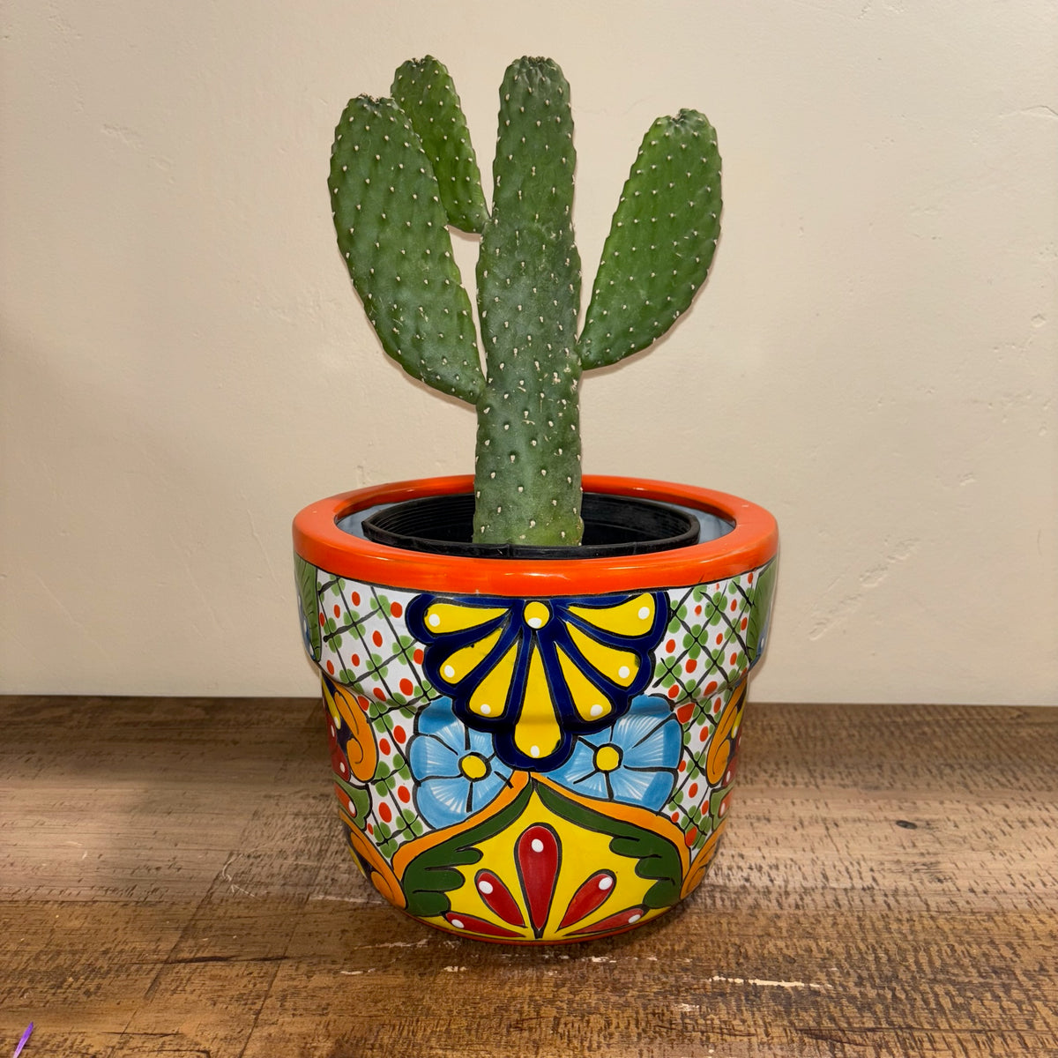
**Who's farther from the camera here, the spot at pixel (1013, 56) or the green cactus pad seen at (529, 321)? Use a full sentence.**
From the camera's viewpoint, the farther of the spot at pixel (1013, 56) and the green cactus pad seen at (529, 321) is the spot at pixel (1013, 56).

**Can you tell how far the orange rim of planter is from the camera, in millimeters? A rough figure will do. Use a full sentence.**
The depth of the orange rim of planter is 896 millimetres.

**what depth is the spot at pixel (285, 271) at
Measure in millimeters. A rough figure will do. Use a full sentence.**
The camera sees the spot at pixel (285, 271) at a depth of 1312 millimetres.

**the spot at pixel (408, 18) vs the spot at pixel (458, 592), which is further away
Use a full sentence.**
Of the spot at pixel (408, 18) and the spot at pixel (458, 592), the one sitting further away is the spot at pixel (408, 18).

